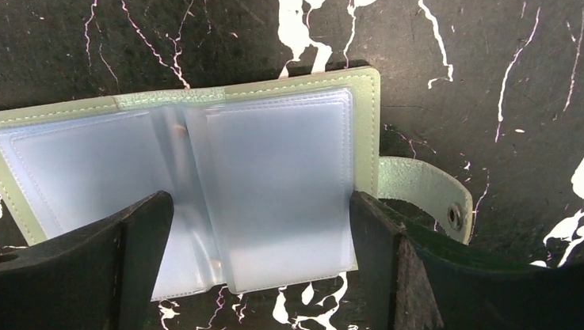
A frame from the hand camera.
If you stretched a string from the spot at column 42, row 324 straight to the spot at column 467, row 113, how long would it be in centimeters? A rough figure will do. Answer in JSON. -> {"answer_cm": 16}
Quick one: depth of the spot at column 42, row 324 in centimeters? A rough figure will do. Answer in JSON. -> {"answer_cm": 6}
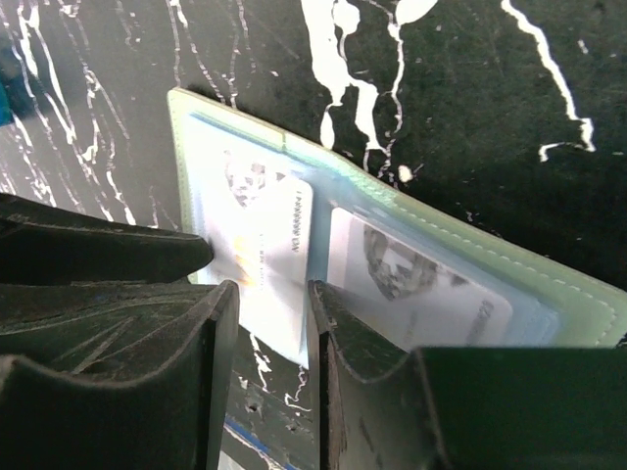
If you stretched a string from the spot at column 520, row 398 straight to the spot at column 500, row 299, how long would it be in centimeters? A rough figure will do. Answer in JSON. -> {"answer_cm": 8}
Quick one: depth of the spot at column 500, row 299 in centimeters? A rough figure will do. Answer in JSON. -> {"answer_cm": 11}
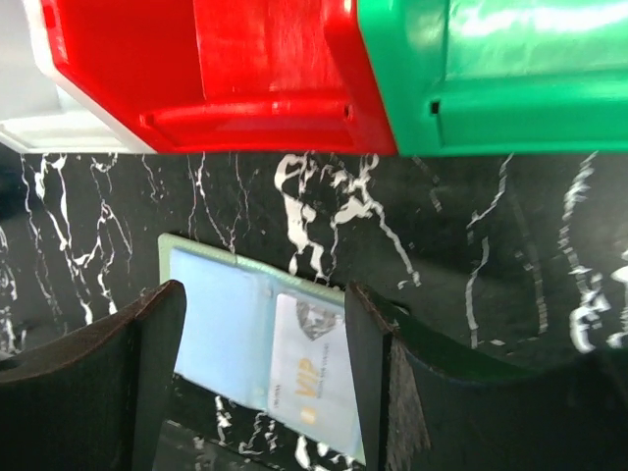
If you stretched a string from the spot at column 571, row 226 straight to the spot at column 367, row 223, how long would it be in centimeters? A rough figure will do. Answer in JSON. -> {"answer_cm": 8}
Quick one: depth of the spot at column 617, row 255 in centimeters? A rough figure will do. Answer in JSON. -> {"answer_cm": 17}
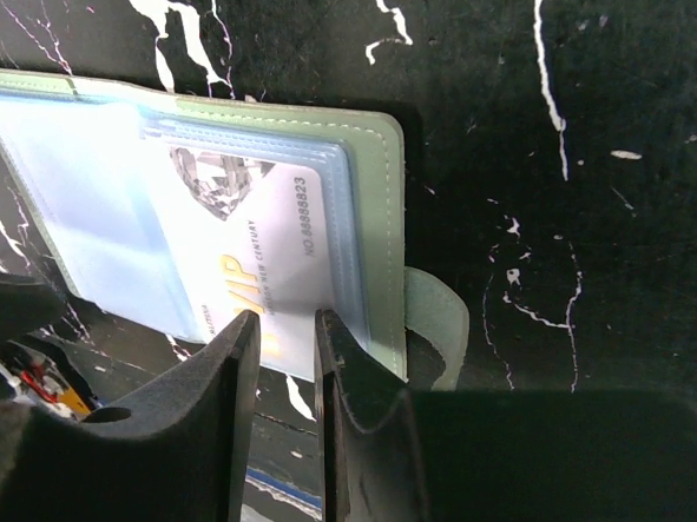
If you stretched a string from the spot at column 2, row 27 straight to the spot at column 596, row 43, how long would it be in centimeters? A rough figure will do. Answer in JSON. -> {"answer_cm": 16}
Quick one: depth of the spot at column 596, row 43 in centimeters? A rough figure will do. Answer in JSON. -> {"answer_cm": 8}
